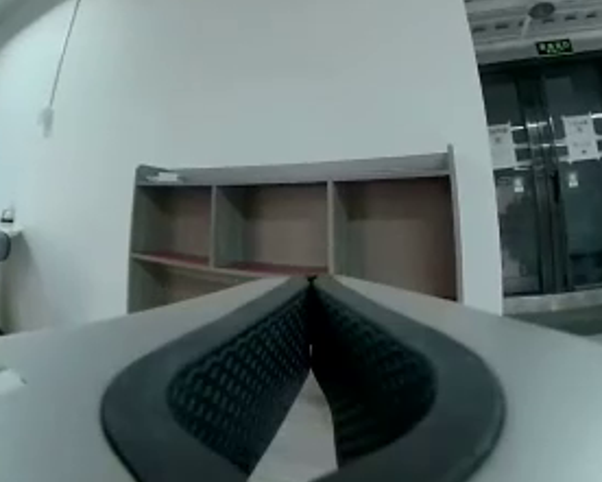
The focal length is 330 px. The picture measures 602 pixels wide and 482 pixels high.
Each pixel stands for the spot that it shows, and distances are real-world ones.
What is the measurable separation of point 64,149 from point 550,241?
3.798 m

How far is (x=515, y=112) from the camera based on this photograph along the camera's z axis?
9.088ft

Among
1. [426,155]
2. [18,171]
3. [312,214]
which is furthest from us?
[18,171]

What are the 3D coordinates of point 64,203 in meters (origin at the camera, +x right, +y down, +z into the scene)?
(-1.054, -0.095, 1.323)

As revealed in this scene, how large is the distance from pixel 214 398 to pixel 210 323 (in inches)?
0.75

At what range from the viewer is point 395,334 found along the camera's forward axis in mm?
85

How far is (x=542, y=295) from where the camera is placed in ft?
9.342

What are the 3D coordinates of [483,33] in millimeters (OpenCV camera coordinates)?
(1784, -1848, 2430)

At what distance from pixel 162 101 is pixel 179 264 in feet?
1.991

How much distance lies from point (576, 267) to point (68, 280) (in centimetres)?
383.2

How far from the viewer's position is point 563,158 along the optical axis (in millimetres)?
2643

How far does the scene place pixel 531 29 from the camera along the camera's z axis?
7.262 feet

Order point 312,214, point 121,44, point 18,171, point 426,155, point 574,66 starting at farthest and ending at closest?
point 574,66 → point 18,171 → point 121,44 → point 312,214 → point 426,155

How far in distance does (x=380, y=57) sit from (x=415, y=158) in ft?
0.932

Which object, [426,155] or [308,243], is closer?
[426,155]

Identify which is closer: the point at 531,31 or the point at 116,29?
the point at 116,29

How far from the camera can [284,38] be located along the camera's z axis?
84.0cm

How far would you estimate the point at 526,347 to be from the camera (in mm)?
72

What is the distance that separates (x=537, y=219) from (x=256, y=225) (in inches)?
119.70

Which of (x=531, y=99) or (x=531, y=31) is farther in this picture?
(x=531, y=99)

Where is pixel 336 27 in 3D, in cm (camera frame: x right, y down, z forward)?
(10.1, -58.3, 77.3)

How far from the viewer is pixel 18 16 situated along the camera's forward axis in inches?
71.38

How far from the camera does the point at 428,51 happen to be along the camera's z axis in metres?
0.685
